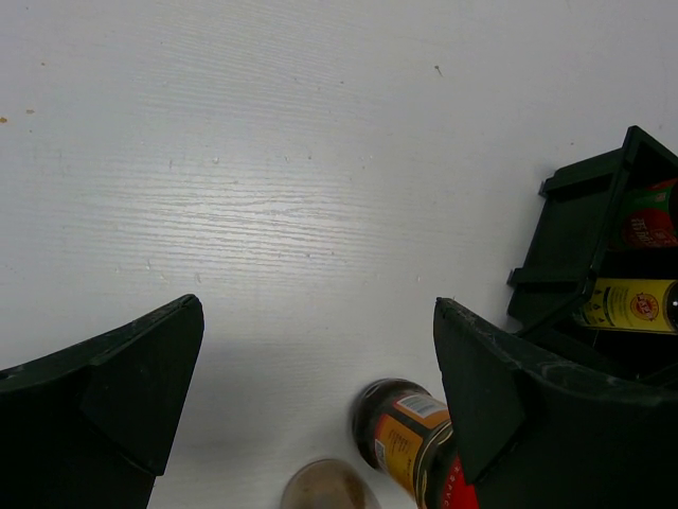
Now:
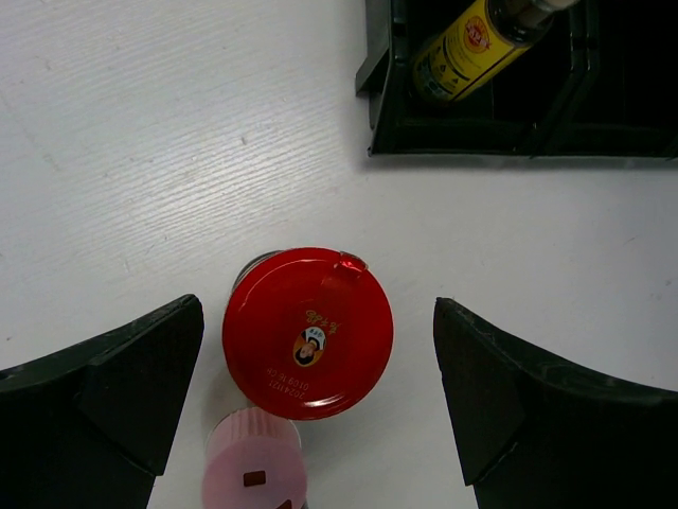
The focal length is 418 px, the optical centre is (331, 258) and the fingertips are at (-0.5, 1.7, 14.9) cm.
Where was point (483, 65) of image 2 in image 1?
[636, 326]
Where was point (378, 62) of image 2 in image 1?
[555, 281]
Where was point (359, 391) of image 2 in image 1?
out of view
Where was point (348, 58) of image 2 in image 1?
[512, 253]
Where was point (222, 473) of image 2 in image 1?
out of view
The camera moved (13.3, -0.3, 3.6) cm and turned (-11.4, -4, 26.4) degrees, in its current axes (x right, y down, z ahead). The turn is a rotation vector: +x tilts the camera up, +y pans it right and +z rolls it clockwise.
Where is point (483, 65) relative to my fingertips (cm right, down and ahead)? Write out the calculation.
In image 1: (636, 326)
Lens distortion: small
Without the rotation = (636, 326) rotated by (11.4, 4, -26.4) degrees = (669, 86)
Shift in x = 669 − 483 = 186 px
Pixels from centre = 669 − 331 = 338 px
Depth = (focal length × move right − pixels from centre × move ahead) ÷ shift = (418 × 13.3 − 338 × 3.6) ÷ 186 = (5559.4 − 1216.8) ÷ 186 = 4342.6 ÷ 186 = 23.3 cm
Right of the camera ≈ 8.6 cm
Down from the camera ≈ -10.9 cm
From the fingertips = (right, down, depth) − fingertips = (8.6, -10.9, 23.3) − (-0.5, 1.7, 14.9) = (9.1, -12.6, 8.4) cm
Between the fingers? no
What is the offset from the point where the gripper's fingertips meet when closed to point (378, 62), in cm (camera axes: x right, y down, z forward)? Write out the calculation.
In image 1: (555, 281)
Lens distortion: small
Without the rotation = (555, 281) rotated by (11.4, 4, -26.4) degrees = (568, 82)
Shift in x = 568 − 378 = 190 px
Pixels from centre = 568 − 331 = 237 px
Depth = (focal length × move right − pixels from centre × move ahead) ÷ shift = (418 × 13.3 − 237 × 3.6) ÷ 190 = (5559.4 − 853.2) ÷ 190 = 4706.2 ÷ 190 = 24.8 cm
Right of the camera ≈ 2.9 cm
Down from the camera ≈ -11.8 cm
From the fingertips = (right, down, depth) − fingertips = (2.9, -11.8, 24.8) − (-0.5, 1.7, 14.9) = (3.4, -13.5, 9.9) cm
Between the fingers? no
